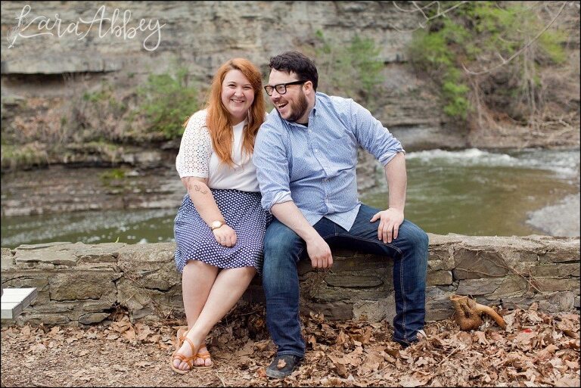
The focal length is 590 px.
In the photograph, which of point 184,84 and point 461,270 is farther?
point 184,84

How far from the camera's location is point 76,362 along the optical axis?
10.9ft

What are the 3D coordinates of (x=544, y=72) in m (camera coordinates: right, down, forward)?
(7.93, -3.80, 18.55)

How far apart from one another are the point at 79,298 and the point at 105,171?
9473 mm

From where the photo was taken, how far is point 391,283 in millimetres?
3699

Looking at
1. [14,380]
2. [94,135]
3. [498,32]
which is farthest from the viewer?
[498,32]

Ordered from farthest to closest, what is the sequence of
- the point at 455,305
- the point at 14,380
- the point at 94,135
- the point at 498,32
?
the point at 498,32 > the point at 94,135 > the point at 455,305 > the point at 14,380

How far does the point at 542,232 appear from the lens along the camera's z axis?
9227mm

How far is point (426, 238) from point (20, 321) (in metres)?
2.58

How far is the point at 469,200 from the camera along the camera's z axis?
11766mm

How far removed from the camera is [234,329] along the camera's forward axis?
3664 millimetres

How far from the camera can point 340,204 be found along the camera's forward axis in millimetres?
3406

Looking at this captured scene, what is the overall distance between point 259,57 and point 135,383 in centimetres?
1425

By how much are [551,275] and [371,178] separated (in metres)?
10.3

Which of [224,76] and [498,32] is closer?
[224,76]

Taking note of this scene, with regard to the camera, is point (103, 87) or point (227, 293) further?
point (103, 87)

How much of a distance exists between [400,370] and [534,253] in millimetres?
1318

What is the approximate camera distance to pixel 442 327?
3625 millimetres

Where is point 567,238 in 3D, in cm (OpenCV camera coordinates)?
(191, 31, 409)

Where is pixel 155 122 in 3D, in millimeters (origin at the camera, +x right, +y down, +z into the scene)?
(-3025, -1610, 13305)

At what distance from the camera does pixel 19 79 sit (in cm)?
1465

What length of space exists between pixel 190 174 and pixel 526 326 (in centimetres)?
220

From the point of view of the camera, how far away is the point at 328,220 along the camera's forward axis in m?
3.38
